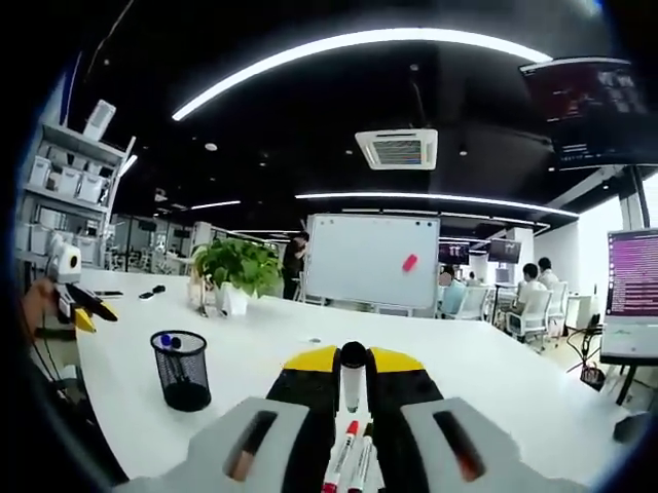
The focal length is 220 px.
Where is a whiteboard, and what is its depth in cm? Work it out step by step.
Location: (357, 254)
Endpoints: (306, 257), (437, 263)
Size in the image = sqrt((437 - 306)**2 + (263 - 257)**2) = 131 px
True size ~ 91.8 cm
Depth = focal length * true size / size in the image = 220 * 91.8 / 131 = 154.2 cm
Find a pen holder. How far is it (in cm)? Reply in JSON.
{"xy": [179, 349], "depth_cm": 18.7}
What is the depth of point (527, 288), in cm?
196.0
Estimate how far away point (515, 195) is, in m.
3.202
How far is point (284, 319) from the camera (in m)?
0.819
